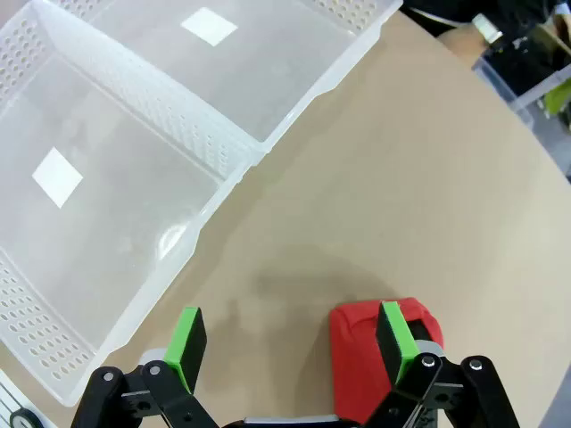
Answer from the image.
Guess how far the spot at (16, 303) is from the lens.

~7.5 in

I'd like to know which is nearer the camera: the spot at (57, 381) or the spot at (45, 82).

the spot at (57, 381)

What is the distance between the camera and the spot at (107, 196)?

~9.7 in

